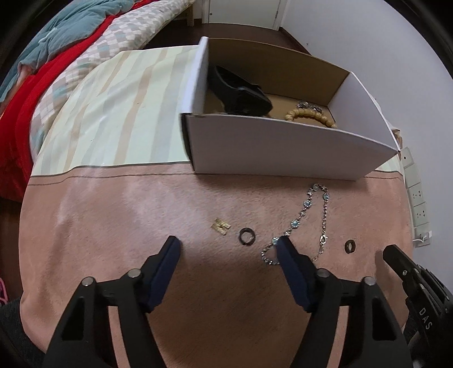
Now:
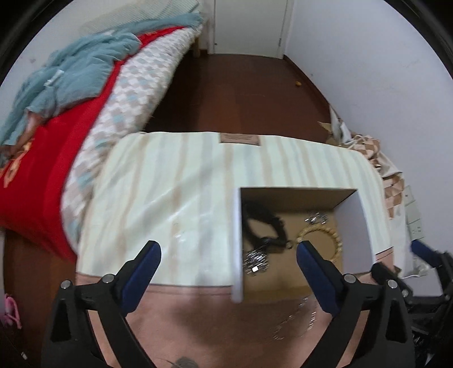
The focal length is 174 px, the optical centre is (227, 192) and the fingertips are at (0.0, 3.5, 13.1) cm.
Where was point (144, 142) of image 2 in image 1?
[125, 56]
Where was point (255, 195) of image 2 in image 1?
[229, 53]
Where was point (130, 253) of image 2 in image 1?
[81, 137]
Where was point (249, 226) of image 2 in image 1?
[220, 79]
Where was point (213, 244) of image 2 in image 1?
[177, 115]
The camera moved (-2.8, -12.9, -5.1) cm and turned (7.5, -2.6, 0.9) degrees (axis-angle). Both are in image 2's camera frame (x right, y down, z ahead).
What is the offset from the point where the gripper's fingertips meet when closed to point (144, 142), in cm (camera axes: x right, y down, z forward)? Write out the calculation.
Same point in image 1: (125, 56)
Lens distortion: too large to triangulate
Estimated depth ≈ 29.8 cm
Right of the camera ≈ -16.1 cm
Down from the camera ≈ -9.6 cm
From the fingertips = (right, down, depth) − fingertips = (-16.1, -9.6, 29.8) − (0.0, 3.5, 13.1) = (-16.1, -13.1, 16.7) cm
Between the fingers? no
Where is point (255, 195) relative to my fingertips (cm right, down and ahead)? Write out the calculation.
Same point in image 1: (229, 53)
Lens distortion: too large to triangulate
Estimated depth ≈ 20.2 cm
Right of the camera = (x − centre x) × depth / focal length = (255 − 227) × 20.2 / 174 = 3.3 cm
Down from the camera = (y − centre y) × depth / focal length = (195 − 192) × 20.2 / 174 = 0.3 cm
From the fingertips = (right, down, depth) − fingertips = (3.3, 0.3, 20.2) − (0.0, 3.5, 13.1) = (3.3, -3.2, 7.1) cm
Between the fingers? no
